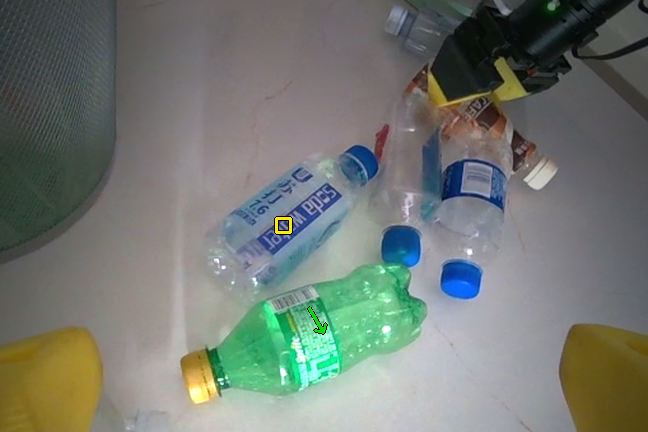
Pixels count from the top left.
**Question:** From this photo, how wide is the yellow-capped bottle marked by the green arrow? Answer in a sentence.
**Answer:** That'd be about 2.3in.

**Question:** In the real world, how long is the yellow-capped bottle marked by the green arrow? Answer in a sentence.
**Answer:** That's around 6.0in.

